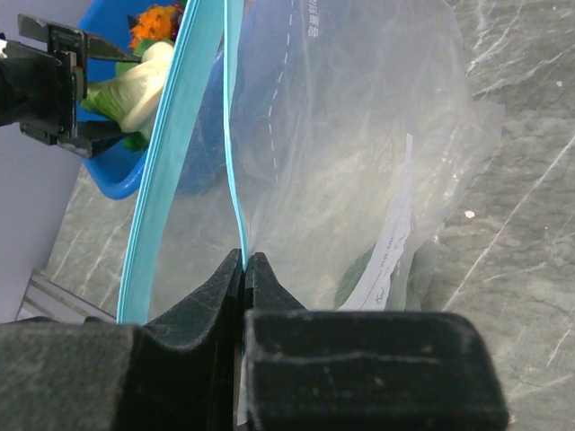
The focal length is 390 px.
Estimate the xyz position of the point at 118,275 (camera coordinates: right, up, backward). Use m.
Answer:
(-0.245, -0.086, -0.547)

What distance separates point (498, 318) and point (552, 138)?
0.154 m

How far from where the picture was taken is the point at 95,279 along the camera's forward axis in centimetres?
57.1

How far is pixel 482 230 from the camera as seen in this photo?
0.340 metres

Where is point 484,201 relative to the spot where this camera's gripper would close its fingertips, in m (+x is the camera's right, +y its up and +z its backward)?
(0.184, 0.030, -0.195)

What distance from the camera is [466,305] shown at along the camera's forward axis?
33.1 centimetres

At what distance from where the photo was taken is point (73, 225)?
634 mm

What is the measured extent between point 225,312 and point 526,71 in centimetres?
37.9

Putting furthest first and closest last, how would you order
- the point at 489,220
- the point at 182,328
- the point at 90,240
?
the point at 90,240
the point at 489,220
the point at 182,328

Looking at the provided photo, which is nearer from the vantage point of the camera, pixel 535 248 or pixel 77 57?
pixel 535 248

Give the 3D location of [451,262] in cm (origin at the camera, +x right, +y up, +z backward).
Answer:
(14.0, -4.1, -34.4)

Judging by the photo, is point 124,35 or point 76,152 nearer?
point 76,152

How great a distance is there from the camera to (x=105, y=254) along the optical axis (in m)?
0.573

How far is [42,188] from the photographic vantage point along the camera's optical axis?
0.639 metres

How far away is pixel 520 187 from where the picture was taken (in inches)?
13.16

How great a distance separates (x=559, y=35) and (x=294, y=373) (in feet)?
1.407

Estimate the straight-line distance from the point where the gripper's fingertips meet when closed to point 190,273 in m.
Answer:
0.350

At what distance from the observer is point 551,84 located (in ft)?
1.123

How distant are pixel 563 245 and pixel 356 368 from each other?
1.137 ft

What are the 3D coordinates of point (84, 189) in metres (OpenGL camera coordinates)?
(-0.346, 0.044, -0.642)

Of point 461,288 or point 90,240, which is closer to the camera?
point 461,288

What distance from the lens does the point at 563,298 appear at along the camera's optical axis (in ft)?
0.990

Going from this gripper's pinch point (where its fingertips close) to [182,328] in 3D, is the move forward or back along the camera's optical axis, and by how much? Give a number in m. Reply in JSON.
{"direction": "back", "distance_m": 0.073}

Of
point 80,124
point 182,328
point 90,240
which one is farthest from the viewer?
point 90,240

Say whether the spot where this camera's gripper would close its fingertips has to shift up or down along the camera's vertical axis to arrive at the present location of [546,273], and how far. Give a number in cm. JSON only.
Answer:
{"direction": "down", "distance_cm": 2.7}

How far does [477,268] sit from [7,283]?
697 millimetres
